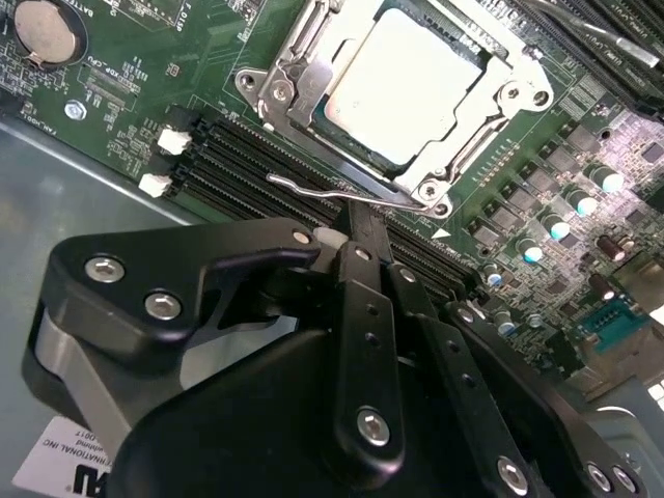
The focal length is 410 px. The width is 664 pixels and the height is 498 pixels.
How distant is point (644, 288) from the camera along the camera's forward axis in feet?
0.586

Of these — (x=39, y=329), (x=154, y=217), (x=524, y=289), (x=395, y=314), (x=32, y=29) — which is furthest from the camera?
(x=524, y=289)

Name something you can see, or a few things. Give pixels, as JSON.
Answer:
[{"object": "thin wire lever", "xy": [312, 193]}]

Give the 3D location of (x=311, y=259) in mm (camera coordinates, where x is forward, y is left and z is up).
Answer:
(113, 5, -4)

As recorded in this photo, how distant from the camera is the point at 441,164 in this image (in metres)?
0.163

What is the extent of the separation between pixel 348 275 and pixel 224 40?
0.328ft

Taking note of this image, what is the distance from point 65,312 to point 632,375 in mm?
227

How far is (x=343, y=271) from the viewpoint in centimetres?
11.0

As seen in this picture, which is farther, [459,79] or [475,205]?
[475,205]

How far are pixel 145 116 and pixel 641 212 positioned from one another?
0.213m

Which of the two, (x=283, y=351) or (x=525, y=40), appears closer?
(x=283, y=351)

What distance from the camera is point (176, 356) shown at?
0.072 m

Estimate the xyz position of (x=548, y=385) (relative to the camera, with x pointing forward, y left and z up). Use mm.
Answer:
(104, -55, -35)

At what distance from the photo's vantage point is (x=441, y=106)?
150 millimetres

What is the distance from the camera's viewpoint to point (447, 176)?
6.56 inches

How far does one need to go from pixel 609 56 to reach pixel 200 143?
15.1 centimetres

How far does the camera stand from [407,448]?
7.1 cm

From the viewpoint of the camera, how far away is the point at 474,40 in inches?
5.55
